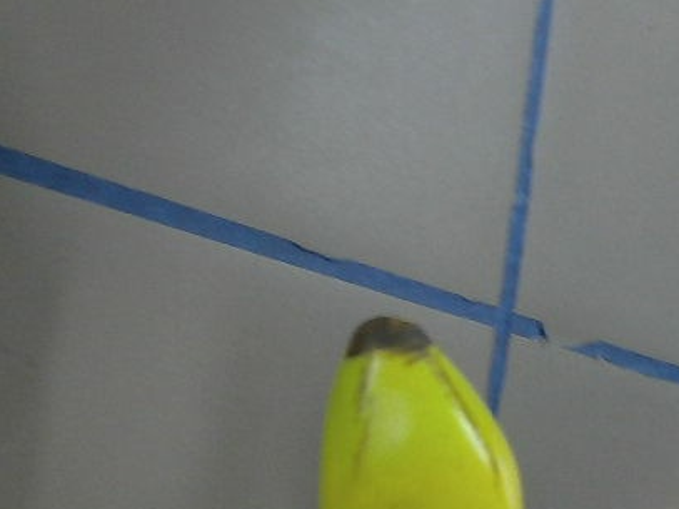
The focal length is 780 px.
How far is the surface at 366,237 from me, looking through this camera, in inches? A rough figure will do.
Approximately 14 in.
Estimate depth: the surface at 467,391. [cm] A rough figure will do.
Roughly 13 cm from the viewpoint.
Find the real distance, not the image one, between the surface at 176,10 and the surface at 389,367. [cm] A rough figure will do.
It comes to 23 cm.
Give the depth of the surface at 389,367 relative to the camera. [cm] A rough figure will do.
It's 13 cm away.
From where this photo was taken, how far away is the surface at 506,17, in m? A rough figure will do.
Its depth is about 0.41 m.
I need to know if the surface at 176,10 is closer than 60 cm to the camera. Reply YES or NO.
YES
